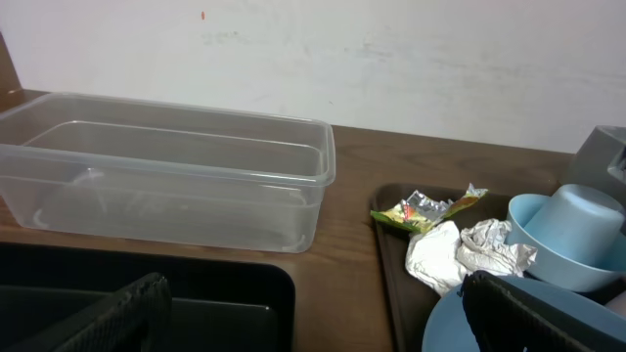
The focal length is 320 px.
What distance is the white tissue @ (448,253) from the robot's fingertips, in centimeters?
25.9
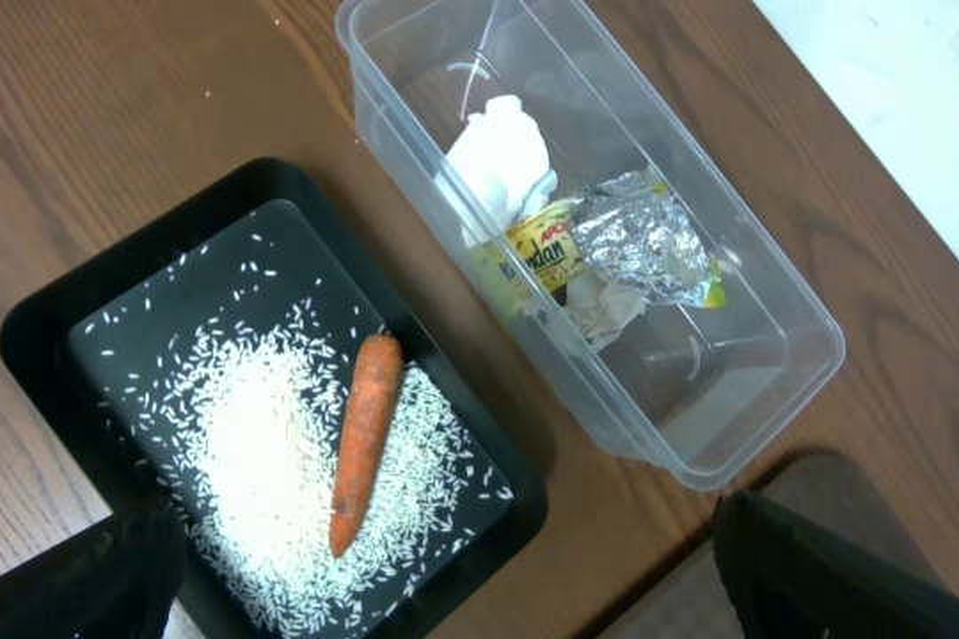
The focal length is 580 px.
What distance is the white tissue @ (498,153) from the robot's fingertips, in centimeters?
31.8
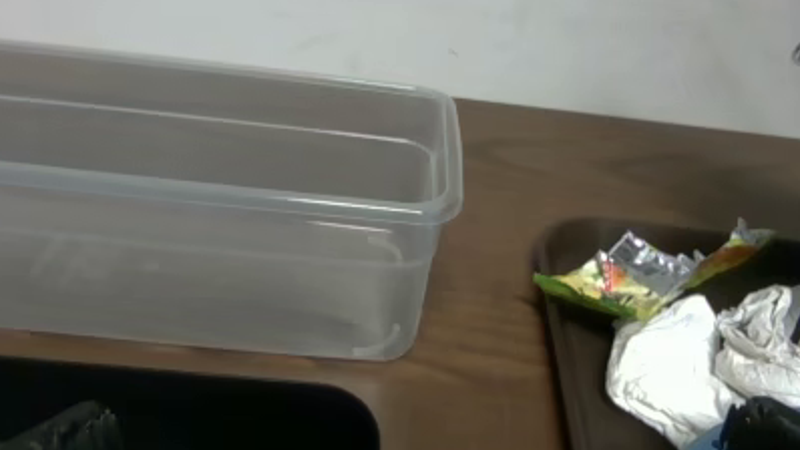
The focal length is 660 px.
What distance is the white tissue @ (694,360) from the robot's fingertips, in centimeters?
25.9
